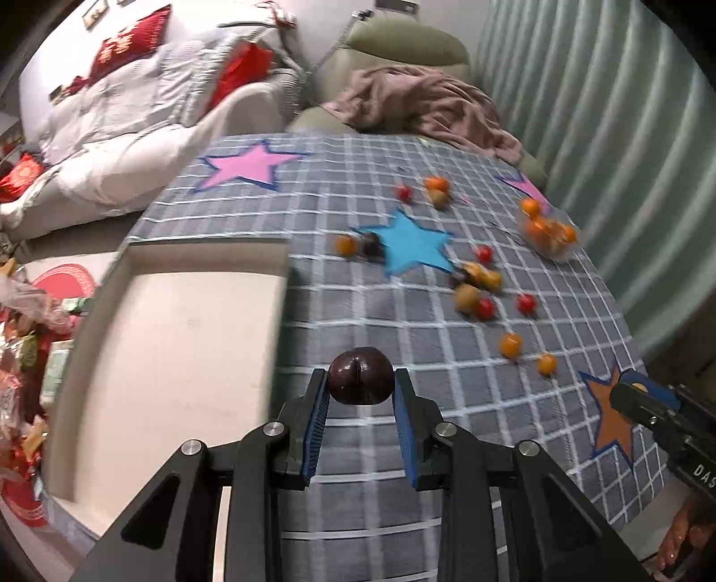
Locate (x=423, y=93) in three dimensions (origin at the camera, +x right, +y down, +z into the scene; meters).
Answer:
(0.220, -0.752, 0.744)

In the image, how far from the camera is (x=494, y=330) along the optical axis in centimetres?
25.6

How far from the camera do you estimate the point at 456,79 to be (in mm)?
759

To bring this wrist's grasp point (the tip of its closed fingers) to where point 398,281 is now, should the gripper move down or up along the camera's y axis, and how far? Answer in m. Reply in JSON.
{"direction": "up", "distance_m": 0.060}

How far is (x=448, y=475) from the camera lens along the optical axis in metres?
0.064

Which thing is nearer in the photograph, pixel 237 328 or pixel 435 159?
pixel 237 328

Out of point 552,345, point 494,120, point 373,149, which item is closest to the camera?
point 552,345

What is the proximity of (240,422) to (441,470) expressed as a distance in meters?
0.161

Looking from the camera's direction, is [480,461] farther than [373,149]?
No

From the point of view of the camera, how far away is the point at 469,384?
21.8 cm

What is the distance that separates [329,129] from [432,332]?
764 millimetres

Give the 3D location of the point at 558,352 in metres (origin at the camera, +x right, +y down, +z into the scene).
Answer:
(0.221, 0.051, 0.248)

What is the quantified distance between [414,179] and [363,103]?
0.557 metres

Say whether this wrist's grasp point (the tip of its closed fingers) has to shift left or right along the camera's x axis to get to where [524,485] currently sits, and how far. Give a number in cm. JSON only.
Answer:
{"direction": "right", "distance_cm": 4.1}

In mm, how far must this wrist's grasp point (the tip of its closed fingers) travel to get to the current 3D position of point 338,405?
79

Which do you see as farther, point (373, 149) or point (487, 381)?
point (373, 149)

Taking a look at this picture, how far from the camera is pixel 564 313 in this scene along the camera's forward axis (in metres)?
0.286

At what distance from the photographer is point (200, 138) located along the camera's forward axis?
730 millimetres

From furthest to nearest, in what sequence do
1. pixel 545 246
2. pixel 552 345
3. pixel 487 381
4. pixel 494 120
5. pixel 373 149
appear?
pixel 494 120
pixel 373 149
pixel 545 246
pixel 552 345
pixel 487 381

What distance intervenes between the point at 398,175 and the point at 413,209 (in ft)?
0.351

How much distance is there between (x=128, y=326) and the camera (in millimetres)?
204

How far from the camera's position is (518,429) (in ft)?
0.638

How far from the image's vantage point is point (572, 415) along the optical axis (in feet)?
0.663

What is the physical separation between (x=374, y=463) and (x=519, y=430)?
0.130 meters

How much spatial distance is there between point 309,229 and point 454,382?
23.1cm

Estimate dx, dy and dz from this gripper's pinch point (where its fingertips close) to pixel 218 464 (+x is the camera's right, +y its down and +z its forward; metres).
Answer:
(-0.042, 0.013, -0.066)

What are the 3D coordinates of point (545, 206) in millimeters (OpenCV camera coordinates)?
(318, -173, 376)
